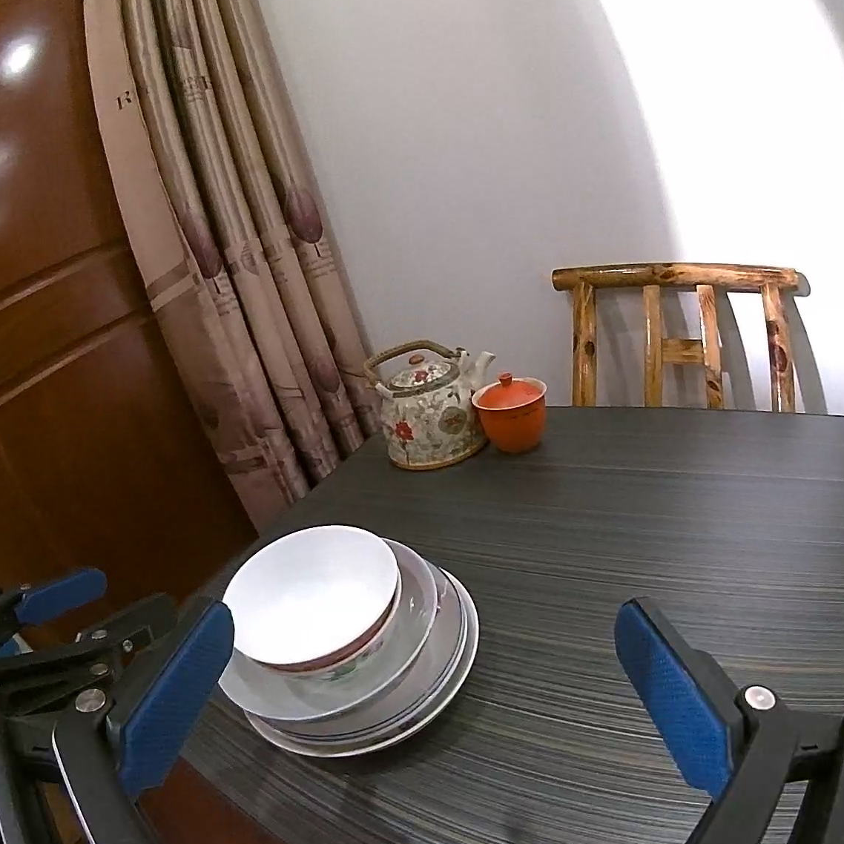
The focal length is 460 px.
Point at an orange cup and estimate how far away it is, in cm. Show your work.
Pixel: (509, 409)
Edges: (506, 452), (510, 374)
Span in pixels = √((510 - 506)² + (452 - 374)²) = 78 px
Real span ≈ 9.1 cm
Distance = focal length × real span / span in pixels = 460 × 9.1 / 78 = 53.7 cm
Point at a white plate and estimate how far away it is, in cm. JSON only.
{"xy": [267, 693], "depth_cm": 23.8}
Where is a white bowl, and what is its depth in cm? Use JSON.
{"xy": [320, 589], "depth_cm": 27.4}
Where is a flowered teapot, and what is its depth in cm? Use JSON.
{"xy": [427, 415], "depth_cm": 53.4}
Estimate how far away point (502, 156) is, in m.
0.643
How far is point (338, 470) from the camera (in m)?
0.625
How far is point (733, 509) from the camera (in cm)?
35.0
